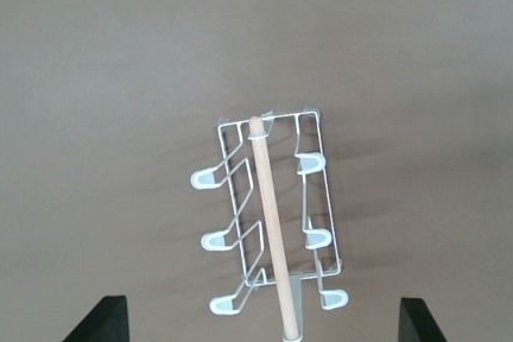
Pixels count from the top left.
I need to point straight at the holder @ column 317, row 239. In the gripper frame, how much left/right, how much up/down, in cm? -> Move 3.6 centimetres right and 5.4 centimetres down.
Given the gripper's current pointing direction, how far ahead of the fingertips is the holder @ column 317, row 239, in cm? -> The holder @ column 317, row 239 is 30.2 centimetres ahead.
